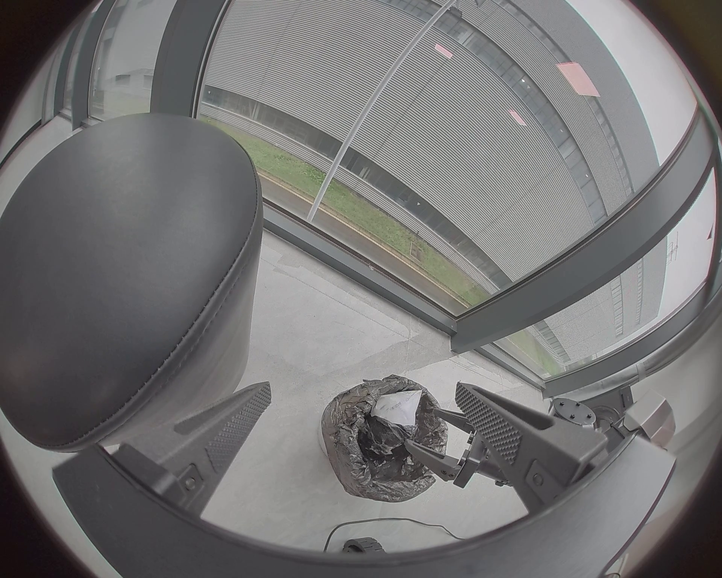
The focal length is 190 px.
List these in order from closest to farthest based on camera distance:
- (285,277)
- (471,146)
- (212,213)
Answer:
(212,213) → (471,146) → (285,277)

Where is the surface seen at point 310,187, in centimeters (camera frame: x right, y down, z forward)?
(-16.7, -33.6, 58.2)

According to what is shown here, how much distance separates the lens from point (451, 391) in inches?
28.34

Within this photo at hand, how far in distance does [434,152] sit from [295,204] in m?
0.472

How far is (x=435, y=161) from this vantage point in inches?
17.61

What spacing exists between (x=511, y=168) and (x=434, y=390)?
0.782 metres

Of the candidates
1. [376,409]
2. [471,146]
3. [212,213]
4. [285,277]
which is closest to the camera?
[212,213]

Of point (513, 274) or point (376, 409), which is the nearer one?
point (376, 409)

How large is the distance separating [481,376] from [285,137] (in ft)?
4.260

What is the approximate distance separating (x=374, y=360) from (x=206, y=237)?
59.2 cm

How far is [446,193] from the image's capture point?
19.92 inches

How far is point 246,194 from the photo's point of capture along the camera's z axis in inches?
4.64

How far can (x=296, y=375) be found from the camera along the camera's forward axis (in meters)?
0.466

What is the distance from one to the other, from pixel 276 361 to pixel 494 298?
33.22 inches

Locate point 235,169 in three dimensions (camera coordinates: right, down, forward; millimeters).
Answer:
(-97, -93, 119)

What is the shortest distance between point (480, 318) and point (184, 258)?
918 mm

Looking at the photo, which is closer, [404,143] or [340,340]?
[404,143]

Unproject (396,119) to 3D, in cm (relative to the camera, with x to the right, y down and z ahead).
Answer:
(8.8, -43.3, 38.9)

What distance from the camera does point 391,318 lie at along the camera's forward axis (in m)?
0.729

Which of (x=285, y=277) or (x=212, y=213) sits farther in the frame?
(x=285, y=277)

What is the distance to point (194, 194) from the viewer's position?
0.288 ft

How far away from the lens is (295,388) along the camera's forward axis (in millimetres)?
449

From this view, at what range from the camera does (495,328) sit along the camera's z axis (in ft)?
2.197
